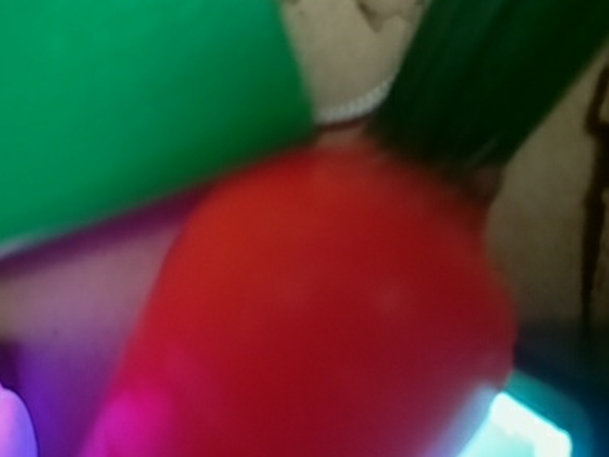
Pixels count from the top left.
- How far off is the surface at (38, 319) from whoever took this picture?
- 7.0cm.
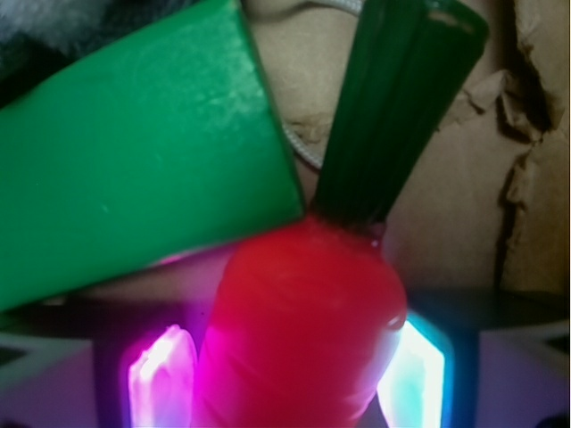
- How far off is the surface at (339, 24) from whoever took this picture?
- 6.3cm.
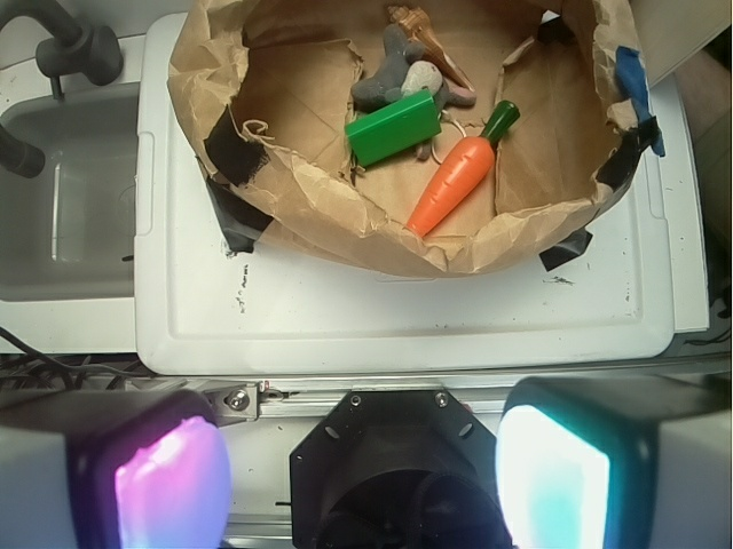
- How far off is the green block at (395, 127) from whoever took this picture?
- 25.3cm.
